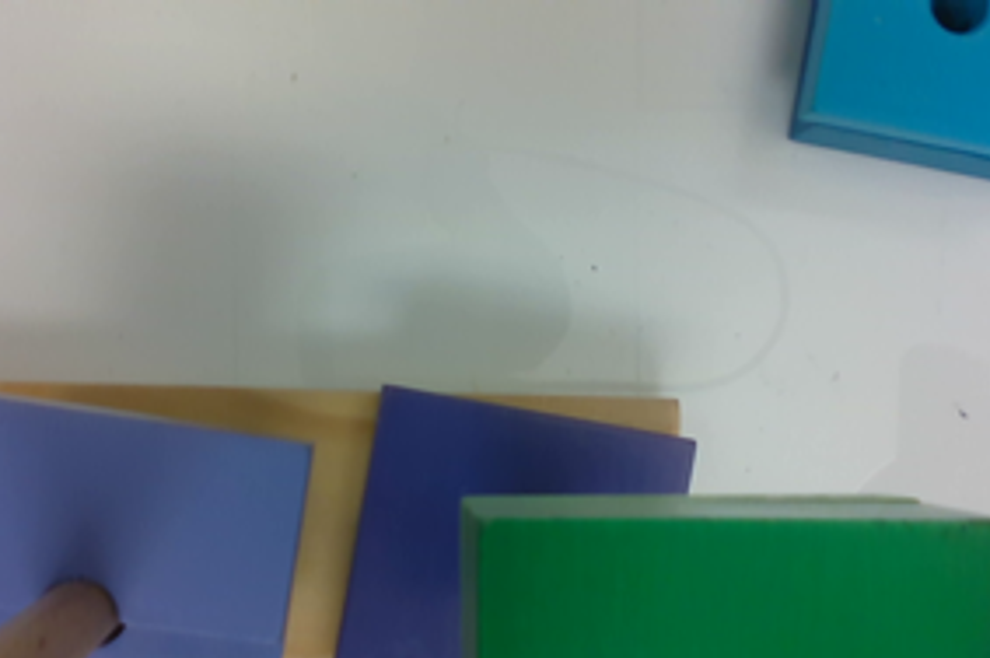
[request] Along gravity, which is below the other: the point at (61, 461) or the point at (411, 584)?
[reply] The point at (411, 584) is lower.
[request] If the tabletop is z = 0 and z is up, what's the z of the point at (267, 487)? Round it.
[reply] It's 3in up.
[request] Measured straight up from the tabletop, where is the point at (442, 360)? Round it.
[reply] Its height is 0in.
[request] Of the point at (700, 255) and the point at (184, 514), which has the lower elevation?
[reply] It's the point at (700, 255).
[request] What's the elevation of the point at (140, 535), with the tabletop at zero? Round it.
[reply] Its height is 4in.
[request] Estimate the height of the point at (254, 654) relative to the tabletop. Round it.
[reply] Its height is 3in.
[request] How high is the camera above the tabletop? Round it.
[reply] It's 12in up.
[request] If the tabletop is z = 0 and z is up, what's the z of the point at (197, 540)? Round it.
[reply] Its height is 4in.
